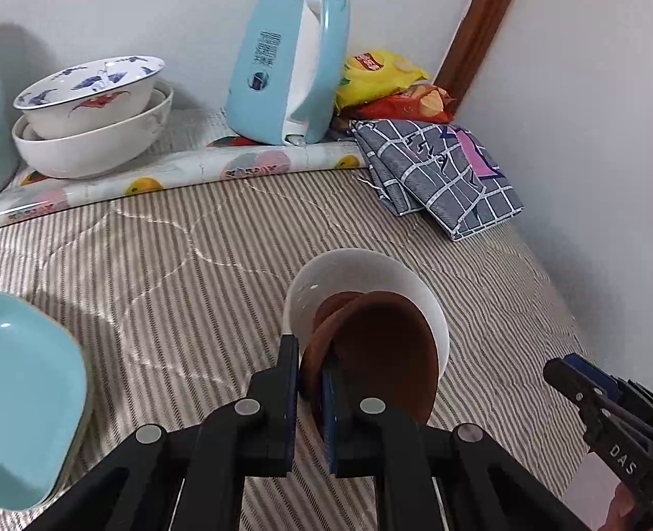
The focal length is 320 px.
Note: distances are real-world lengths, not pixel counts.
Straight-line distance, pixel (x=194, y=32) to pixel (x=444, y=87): 0.541 m.
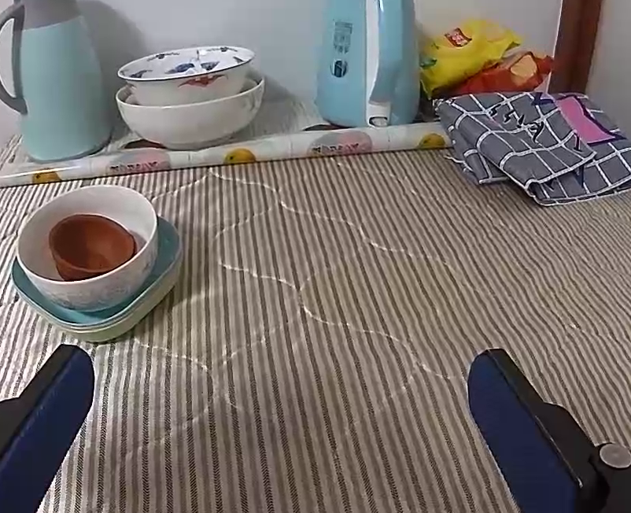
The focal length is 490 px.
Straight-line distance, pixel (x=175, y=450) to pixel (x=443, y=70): 0.606 m.
